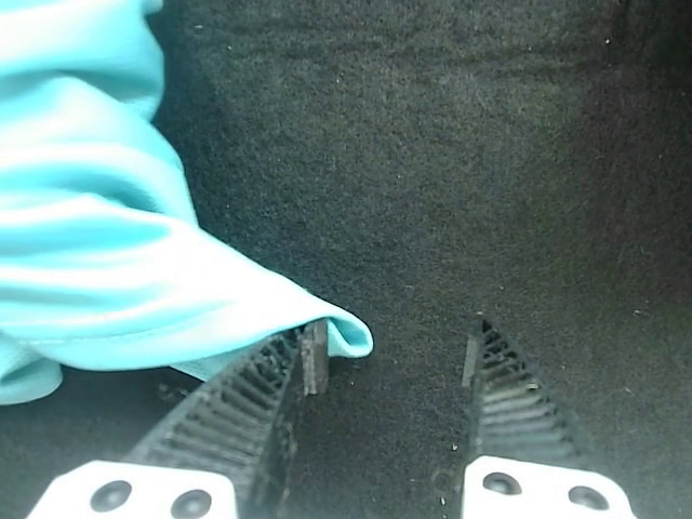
[request] In terms of depth, which comes first from the camera: point <181, 441> or point <473, 209>?
[reply] Point <181, 441> is the nearer one.
[request] Distance of point <590, 433> relative to point <568, 152>?
[reply] About 0.094 m, straight-line.
[request] Need depth of point <284, 375> from the camera.
[reply] About 0.106 m from the camera.
